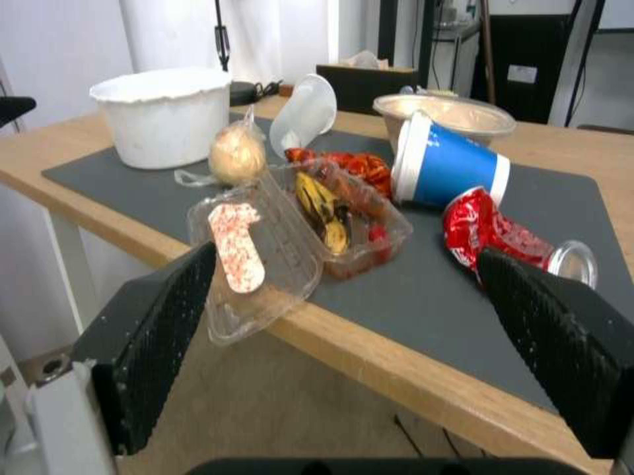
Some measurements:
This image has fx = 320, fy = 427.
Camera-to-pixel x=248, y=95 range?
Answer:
83.2 centimetres
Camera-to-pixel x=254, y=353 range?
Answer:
122.7 centimetres
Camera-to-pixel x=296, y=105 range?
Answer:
53.8 centimetres
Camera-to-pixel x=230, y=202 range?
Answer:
38.5 centimetres
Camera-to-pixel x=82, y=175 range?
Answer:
50.2 centimetres
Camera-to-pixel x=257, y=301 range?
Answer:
27.4 centimetres
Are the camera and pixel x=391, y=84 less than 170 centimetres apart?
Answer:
yes
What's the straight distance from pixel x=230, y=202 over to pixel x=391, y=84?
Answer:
46.3 centimetres
